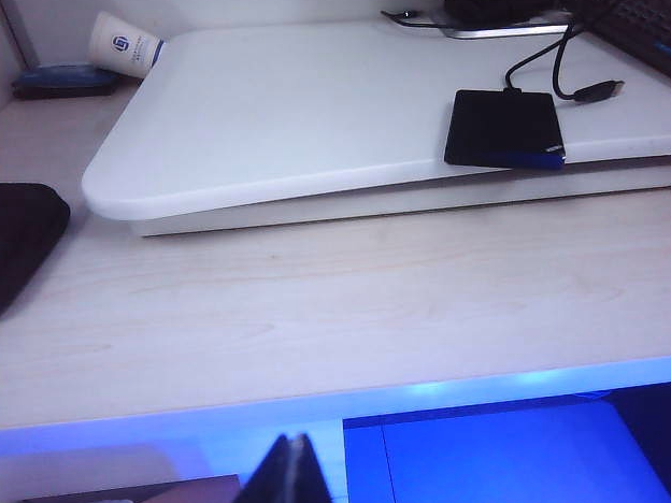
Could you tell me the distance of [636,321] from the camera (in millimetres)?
297

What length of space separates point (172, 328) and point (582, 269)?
0.276m

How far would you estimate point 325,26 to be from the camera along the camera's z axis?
2.093 feet

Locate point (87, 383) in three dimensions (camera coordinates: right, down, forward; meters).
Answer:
(-0.140, 0.075, 0.280)

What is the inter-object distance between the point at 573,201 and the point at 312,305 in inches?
9.36

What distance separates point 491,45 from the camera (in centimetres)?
55.2

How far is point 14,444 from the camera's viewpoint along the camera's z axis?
0.262 m

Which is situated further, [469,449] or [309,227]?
[469,449]

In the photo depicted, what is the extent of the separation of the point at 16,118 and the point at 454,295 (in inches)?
22.31

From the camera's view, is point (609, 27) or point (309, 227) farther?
point (609, 27)

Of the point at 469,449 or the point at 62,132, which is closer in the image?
the point at 62,132

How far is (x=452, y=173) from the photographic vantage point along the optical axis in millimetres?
361

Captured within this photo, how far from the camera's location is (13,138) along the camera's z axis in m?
0.548

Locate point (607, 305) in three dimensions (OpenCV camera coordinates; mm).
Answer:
(172, 34, 308)

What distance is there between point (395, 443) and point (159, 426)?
86.9 centimetres

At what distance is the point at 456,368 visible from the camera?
27.6 cm

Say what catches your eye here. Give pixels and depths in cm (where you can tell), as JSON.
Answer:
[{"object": "thin black data cable", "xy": [559, 56]}, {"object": "portable hard drive", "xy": [503, 128], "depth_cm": 35.6}, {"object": "free silver-tipped USB plug", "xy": [600, 92], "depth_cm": 41.6}, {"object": "paper cup", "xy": [124, 45], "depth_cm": 62.2}]

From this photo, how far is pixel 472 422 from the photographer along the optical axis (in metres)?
1.071
